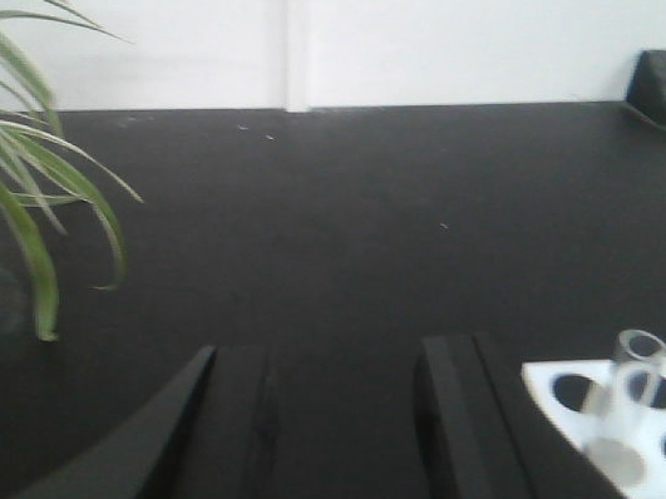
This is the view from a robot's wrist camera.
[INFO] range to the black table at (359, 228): 529 millimeters.
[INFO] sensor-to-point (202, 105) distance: 727 millimeters.
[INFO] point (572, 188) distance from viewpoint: 601 millimeters.
